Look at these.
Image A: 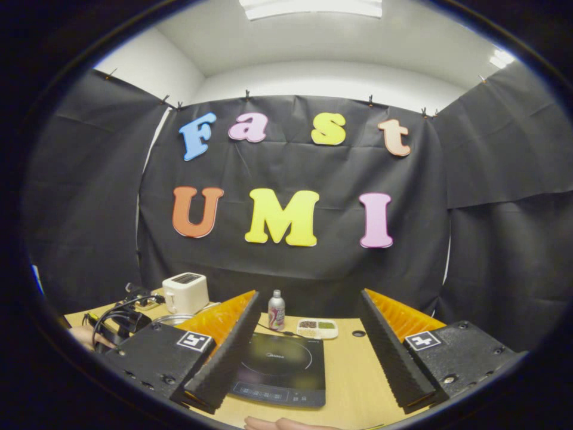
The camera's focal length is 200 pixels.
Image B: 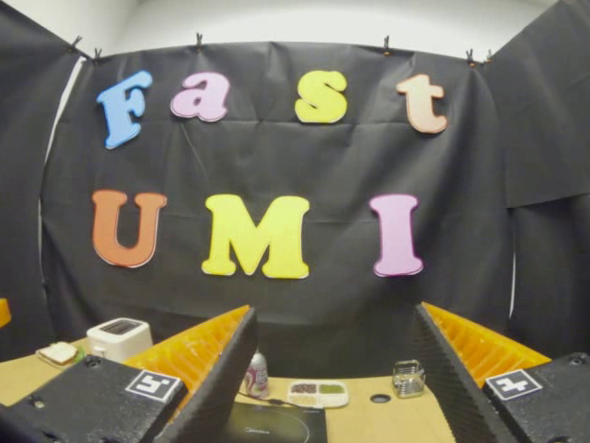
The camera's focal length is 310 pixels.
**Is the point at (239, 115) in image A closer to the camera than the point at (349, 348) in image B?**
No.

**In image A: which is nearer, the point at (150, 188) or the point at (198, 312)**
The point at (198, 312).

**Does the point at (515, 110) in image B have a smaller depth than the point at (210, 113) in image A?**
Yes.

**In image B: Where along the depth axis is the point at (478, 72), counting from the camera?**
101.8cm.

